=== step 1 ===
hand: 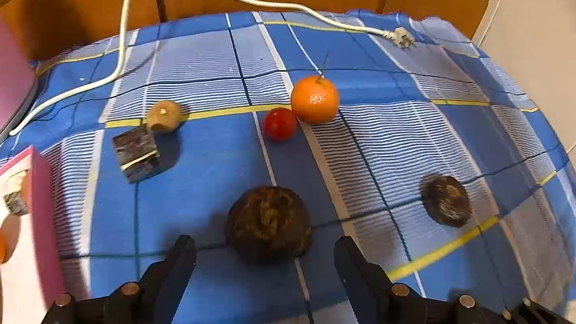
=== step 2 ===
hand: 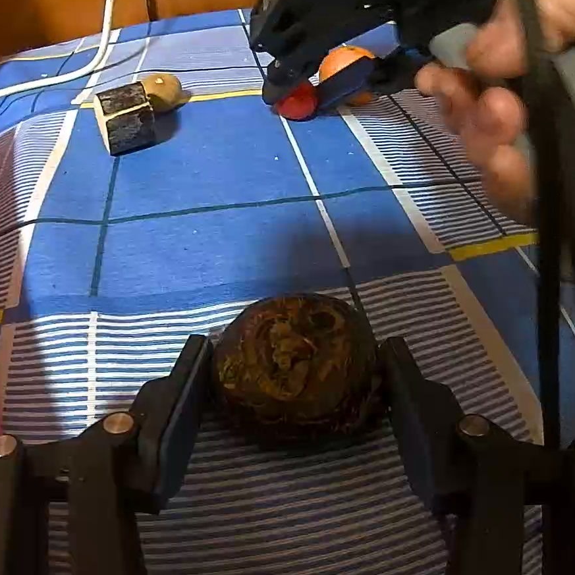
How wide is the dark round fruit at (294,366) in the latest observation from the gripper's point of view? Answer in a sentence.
A grasp on the dark round fruit at (294,366) in the latest observation requires a jaw opening of about 4.5 centimetres.
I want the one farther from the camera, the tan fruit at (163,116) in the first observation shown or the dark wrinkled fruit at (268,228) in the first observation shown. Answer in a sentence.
Of the tan fruit at (163,116) in the first observation shown and the dark wrinkled fruit at (268,228) in the first observation shown, the one sitting further away is the tan fruit.
